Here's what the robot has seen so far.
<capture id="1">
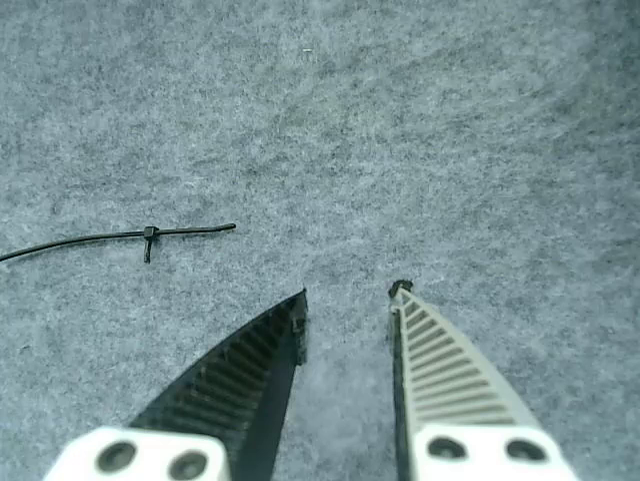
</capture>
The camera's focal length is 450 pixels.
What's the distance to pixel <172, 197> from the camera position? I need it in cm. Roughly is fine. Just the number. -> 18
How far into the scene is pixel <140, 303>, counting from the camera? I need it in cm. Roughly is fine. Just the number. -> 18
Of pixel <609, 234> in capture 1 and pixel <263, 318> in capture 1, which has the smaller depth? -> pixel <263, 318> in capture 1
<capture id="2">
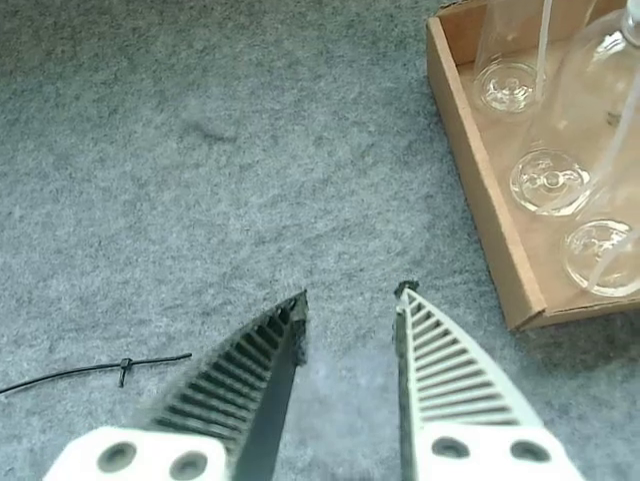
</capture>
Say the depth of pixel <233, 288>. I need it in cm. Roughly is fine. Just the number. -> 23
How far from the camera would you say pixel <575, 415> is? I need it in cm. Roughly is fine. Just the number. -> 19
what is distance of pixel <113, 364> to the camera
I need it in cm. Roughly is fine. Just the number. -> 23
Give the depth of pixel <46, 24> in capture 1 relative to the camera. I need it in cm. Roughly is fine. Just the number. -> 19
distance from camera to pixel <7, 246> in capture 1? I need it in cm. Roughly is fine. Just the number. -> 19
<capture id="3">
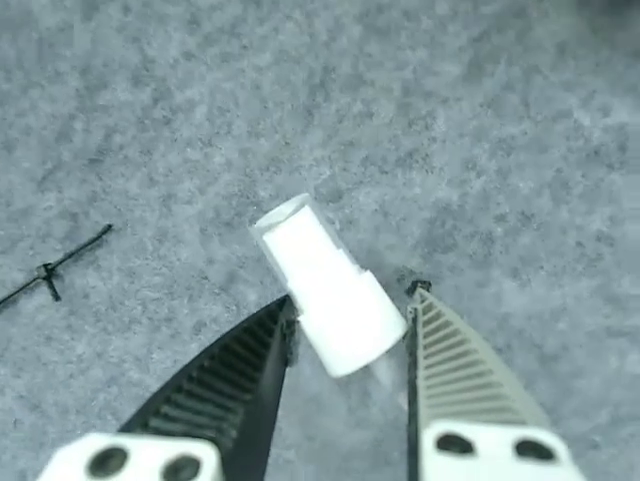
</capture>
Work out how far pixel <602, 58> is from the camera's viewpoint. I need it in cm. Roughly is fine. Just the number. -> 12
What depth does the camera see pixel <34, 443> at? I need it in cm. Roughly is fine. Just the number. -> 19
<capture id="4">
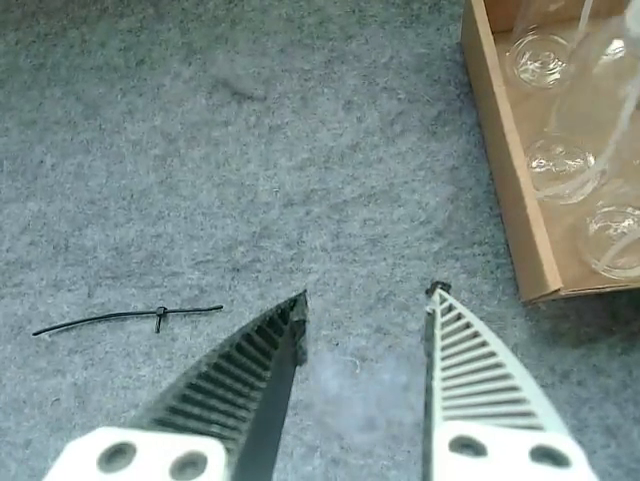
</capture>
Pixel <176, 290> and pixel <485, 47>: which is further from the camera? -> pixel <176, 290>
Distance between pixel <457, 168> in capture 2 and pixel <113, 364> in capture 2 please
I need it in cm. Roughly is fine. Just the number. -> 20
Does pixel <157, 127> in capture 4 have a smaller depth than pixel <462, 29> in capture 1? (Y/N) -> N
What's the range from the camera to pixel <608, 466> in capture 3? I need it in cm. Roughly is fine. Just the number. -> 15
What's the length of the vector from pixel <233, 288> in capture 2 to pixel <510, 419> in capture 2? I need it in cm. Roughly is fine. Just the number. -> 17
